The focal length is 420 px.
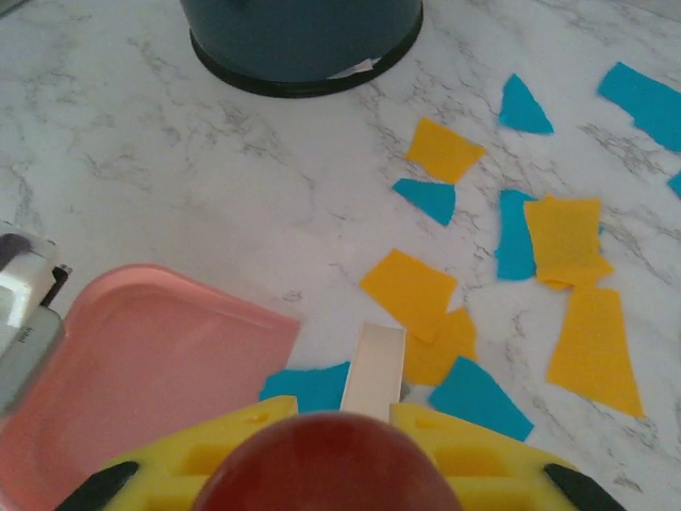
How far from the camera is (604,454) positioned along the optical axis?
23.8 centimetres

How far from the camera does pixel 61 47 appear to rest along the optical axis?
423mm

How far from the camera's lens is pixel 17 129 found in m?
0.376

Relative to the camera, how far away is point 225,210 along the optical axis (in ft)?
1.067

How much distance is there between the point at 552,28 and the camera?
39.4 cm

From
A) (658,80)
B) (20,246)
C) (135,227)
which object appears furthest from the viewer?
(658,80)

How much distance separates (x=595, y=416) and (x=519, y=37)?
0.335 m

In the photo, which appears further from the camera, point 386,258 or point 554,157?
point 554,157

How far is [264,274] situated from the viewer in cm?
30.0

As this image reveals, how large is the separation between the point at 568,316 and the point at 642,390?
0.189 ft

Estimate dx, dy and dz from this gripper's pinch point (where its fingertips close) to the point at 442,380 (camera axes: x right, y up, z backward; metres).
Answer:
(0.063, -0.040, -0.168)

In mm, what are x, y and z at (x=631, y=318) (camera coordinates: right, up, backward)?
(190, -39, -271)

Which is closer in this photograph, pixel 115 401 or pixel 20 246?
pixel 20 246

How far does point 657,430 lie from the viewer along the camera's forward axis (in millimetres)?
242

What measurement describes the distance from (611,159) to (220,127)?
321mm

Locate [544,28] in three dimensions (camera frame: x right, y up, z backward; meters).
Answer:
(0.194, 0.219, -0.394)

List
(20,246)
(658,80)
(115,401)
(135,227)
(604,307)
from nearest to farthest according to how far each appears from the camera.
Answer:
(20,246) → (115,401) → (604,307) → (135,227) → (658,80)

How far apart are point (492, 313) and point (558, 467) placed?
0.739 feet

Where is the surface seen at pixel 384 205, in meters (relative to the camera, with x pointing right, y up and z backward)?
(0.034, 0.040, -0.319)

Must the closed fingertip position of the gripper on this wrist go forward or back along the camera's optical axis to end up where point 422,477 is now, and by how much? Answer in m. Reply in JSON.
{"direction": "back", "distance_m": 0.033}

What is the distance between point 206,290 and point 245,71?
0.201 m

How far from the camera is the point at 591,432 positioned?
244 mm

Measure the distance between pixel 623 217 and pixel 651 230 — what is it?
20 millimetres

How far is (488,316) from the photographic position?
0.277 meters

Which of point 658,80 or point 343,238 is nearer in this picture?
point 343,238

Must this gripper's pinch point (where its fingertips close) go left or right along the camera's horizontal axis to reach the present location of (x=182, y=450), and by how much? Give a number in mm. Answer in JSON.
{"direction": "left", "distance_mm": 27}

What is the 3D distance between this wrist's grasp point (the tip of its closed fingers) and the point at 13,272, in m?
0.121
